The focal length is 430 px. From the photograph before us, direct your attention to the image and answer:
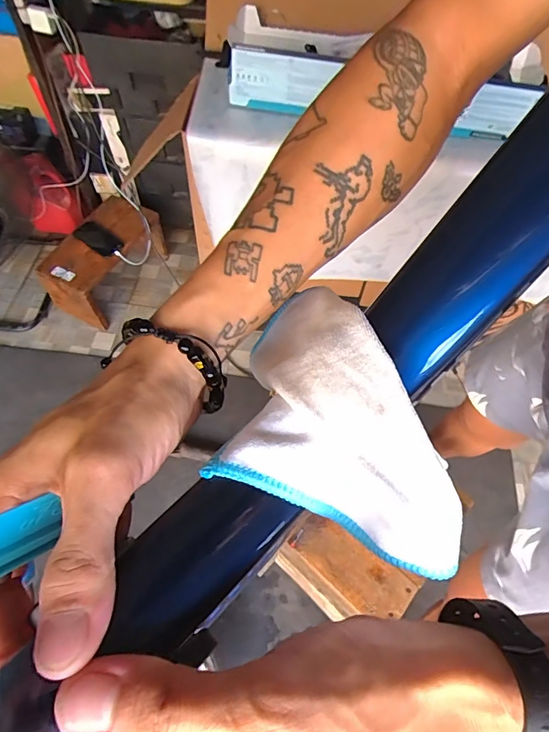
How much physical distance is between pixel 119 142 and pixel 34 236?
0.475 meters

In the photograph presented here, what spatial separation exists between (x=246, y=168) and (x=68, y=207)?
87.4 cm

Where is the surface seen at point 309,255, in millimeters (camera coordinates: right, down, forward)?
(20, -63, 245)

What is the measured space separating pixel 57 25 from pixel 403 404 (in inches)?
56.61

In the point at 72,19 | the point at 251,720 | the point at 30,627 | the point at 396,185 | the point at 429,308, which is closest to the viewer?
the point at 251,720

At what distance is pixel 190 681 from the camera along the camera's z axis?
0.140m

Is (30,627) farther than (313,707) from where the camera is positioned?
Yes

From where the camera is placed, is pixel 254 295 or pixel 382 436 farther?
pixel 254 295

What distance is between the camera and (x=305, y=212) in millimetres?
234

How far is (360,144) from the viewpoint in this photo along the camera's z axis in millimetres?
240

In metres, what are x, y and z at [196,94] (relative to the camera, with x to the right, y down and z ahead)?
(-0.171, -0.599, 0.955)

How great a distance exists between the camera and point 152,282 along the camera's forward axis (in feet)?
5.203

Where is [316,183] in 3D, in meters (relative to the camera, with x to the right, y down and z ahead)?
(0.023, -0.099, 0.236)

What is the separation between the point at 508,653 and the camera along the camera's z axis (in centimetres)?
16.7

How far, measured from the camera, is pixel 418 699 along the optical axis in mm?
148

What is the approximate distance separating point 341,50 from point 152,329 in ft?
3.672

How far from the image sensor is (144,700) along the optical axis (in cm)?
13.4

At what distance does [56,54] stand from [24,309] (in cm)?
78.3

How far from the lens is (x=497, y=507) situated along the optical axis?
130.4 centimetres

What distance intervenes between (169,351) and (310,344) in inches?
2.68

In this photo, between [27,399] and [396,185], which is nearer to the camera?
[396,185]

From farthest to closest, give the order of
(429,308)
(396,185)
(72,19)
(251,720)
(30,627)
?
(72,19) → (396,185) → (429,308) → (30,627) → (251,720)

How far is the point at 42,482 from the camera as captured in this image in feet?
0.580
